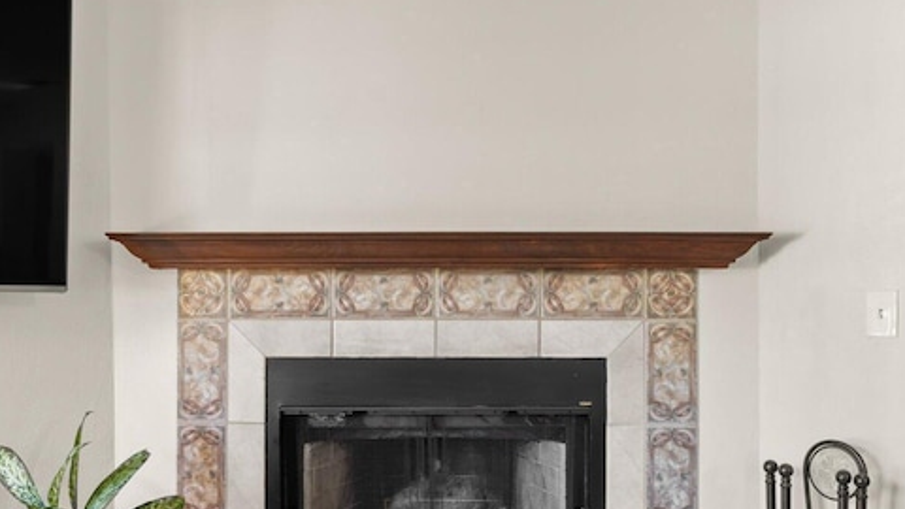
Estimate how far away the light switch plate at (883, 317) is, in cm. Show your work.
Edge pixels: (881, 291), (881, 338)
Physical size ~ 11.6 cm
Size in the image = 338 - 291 = 47 px
Focal length ~ 890 px
Depth = focal length * physical size / size in the image = 890 * 11.6 / 47 = 219.7 cm
